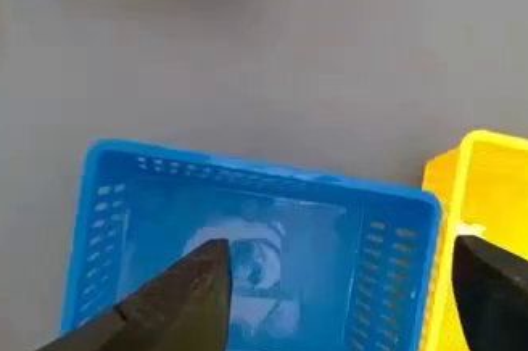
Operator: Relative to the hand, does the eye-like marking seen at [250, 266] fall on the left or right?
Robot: left
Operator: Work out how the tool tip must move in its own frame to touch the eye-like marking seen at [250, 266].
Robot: left by 32 mm, down by 82 mm, forward by 142 mm
